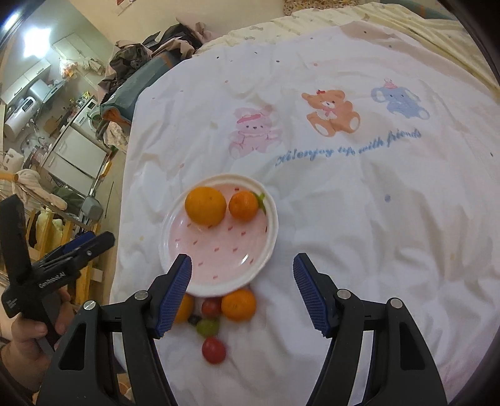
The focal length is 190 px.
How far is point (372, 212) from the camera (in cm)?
20.9
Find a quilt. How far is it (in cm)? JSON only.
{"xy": [375, 218], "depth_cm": 20.3}
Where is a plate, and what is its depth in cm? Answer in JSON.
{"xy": [266, 246], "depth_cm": 24.5}
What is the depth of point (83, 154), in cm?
183.2
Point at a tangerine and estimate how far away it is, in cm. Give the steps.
Position in the image: (243, 205)
Opposite edges: (236, 220), (251, 191)
Apparent span = sqrt((251 - 236)**2 + (220 - 191)**2) = 33 px
True span ~ 4.6 cm
Depth = focal length * true span / apparent span = 190 * 4.6 / 33 = 26.5 cm
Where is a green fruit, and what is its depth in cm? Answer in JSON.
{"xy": [207, 326], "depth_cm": 21.9}
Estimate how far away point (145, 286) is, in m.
0.294
